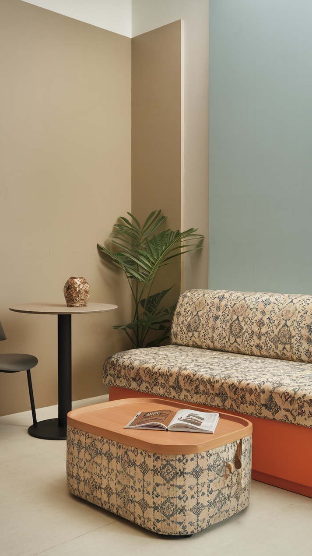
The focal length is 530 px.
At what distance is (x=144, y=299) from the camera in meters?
4.26

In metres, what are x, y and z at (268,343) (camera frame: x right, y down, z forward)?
(0.70, 0.40, 3.29)

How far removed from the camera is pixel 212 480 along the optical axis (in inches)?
81.5

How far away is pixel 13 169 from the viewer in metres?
3.73

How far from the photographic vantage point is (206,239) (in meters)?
4.01

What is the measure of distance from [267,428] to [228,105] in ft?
7.60

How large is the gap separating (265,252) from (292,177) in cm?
53

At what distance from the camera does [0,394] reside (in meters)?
3.69

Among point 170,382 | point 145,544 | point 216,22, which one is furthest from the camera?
point 216,22

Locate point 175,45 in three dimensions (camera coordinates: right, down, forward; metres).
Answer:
(0.15, -1.82, 4.18)

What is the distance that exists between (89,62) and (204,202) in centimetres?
145

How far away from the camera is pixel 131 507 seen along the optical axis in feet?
6.93

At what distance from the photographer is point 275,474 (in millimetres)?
2572

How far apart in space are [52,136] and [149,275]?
1268mm

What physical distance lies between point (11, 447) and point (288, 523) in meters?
1.67

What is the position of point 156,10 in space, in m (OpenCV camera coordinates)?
(0.00, -2.19, 4.35)

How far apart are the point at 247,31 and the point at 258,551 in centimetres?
323

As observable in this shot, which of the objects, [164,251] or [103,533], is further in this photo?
[164,251]

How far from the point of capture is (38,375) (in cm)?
391

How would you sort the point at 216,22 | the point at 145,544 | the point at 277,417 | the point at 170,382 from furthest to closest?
the point at 216,22 > the point at 170,382 > the point at 277,417 > the point at 145,544

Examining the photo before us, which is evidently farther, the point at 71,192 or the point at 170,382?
the point at 71,192

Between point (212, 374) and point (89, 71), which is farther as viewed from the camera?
point (89, 71)

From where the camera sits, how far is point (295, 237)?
344 centimetres
